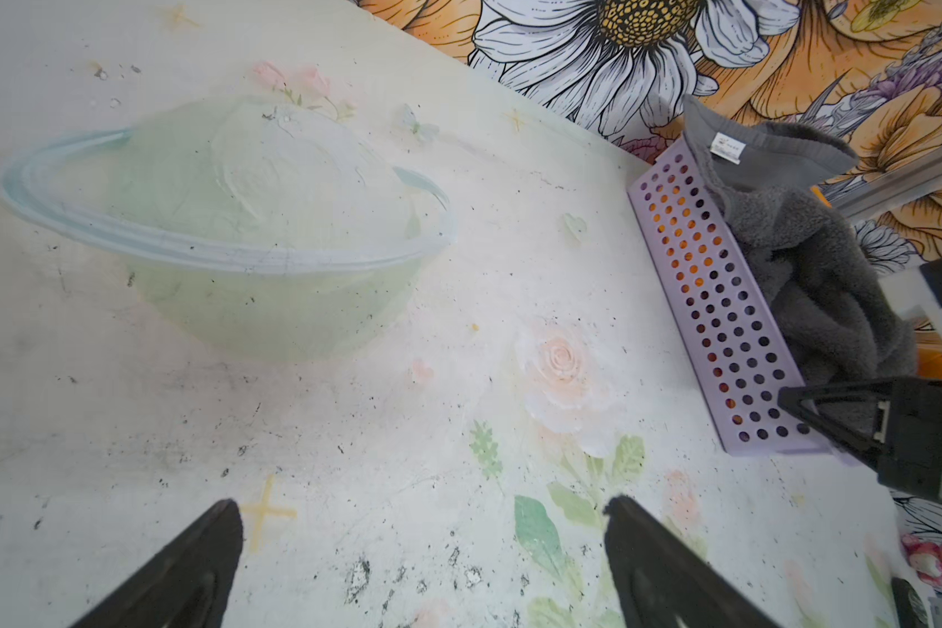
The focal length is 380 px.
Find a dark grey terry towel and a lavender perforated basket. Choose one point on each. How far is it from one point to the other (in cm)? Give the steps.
Dark grey terry towel: pixel (849, 341), depth: about 34.1 cm
Lavender perforated basket: pixel (738, 352), depth: about 36.8 cm
Difference in the image plane: about 7.9 cm
Depth difference = 36.8 - 34.1 = 2.7 cm
Total distance = sqrt(difference in the image plane^2 + depth difference^2) = sqrt(7.9^2 + 2.7^2) = 8.3 cm
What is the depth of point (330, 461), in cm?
20.9
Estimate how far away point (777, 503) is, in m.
0.380
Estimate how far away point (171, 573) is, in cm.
7.0
